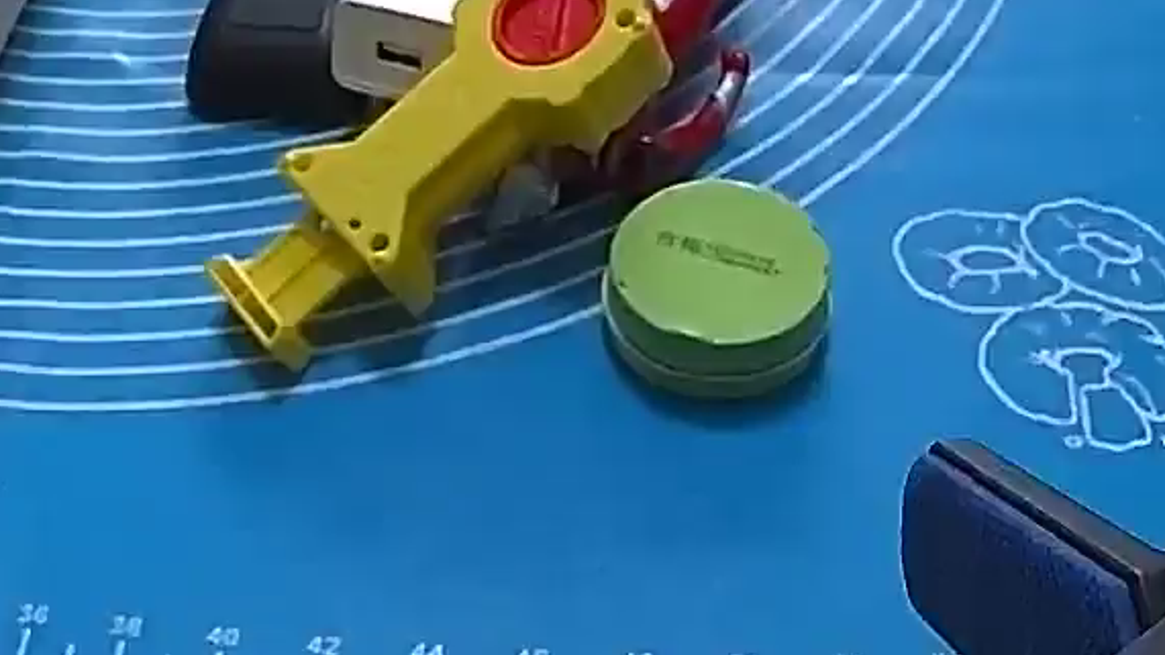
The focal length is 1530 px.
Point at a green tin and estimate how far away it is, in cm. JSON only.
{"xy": [717, 288], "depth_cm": 31.3}
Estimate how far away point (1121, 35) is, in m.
0.393
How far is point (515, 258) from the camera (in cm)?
34.9
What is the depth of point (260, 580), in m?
0.288
